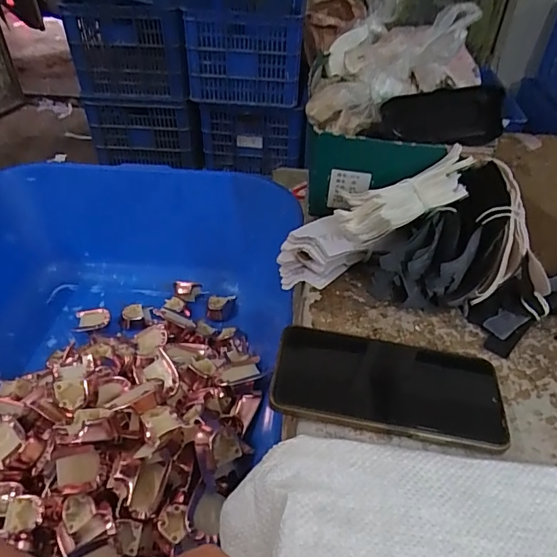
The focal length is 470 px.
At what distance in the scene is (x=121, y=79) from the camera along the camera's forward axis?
5.440 feet

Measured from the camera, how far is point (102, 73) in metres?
1.64

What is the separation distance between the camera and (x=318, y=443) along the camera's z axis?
307mm

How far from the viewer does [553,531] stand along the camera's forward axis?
0.28m

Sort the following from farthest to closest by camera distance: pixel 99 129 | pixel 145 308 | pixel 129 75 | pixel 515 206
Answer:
pixel 99 129, pixel 129 75, pixel 145 308, pixel 515 206

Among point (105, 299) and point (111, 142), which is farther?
point (111, 142)

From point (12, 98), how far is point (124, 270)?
188.7cm

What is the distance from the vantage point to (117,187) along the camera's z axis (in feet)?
2.51

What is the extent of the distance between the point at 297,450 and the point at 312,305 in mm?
140

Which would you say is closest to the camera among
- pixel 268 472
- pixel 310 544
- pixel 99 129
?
pixel 310 544

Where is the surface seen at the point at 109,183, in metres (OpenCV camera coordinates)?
(-0.276, -0.155, 0.761)

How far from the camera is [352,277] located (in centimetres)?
44.4

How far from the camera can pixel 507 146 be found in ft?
2.25

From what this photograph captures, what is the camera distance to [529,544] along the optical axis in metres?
0.27

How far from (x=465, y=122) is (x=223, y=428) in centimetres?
38.3

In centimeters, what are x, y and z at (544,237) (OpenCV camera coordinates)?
(29.0, -4.5, 51.0)

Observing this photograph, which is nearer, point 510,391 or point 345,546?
point 345,546

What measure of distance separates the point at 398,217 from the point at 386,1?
46.8cm

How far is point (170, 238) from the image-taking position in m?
0.85

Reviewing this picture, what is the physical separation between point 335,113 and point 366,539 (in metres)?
0.38

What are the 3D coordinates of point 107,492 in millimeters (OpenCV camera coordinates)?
(-158, 198, 433)

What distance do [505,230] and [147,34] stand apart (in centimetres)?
149.9

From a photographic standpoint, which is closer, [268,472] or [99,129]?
[268,472]
